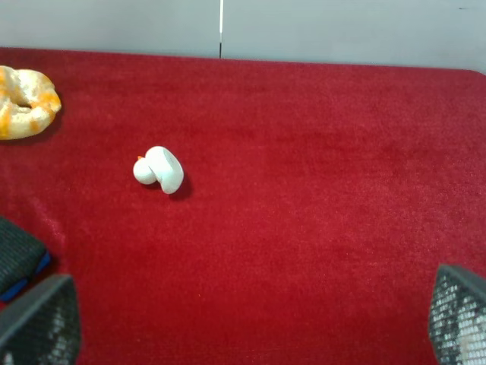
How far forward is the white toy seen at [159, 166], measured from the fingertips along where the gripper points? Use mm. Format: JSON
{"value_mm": 342}
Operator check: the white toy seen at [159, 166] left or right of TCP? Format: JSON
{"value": "left"}
